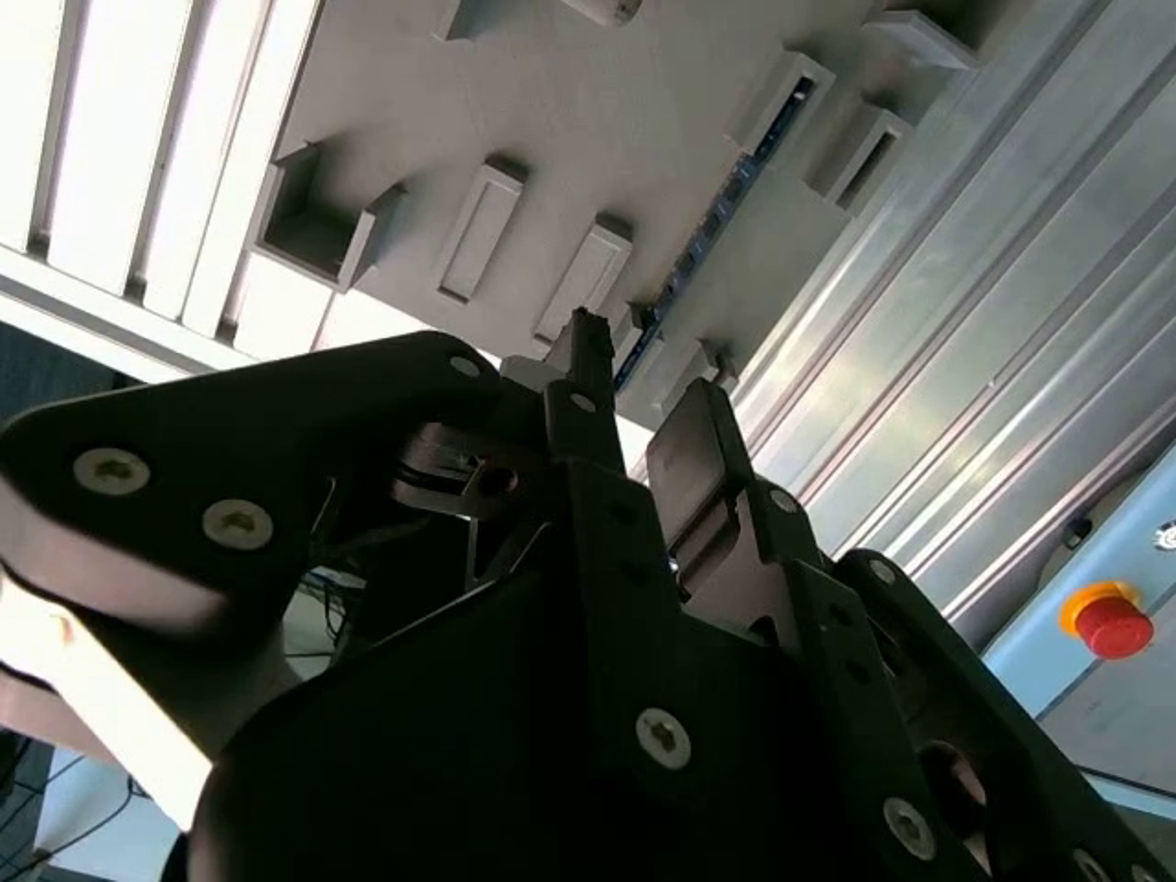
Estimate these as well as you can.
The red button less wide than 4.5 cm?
Yes
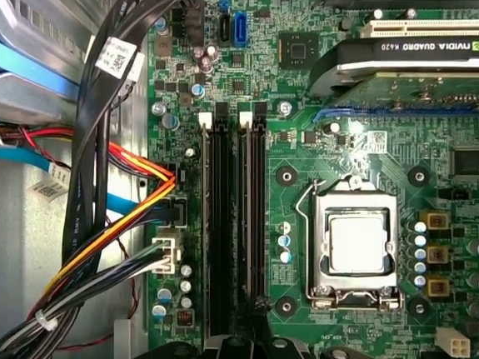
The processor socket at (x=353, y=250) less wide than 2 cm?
No
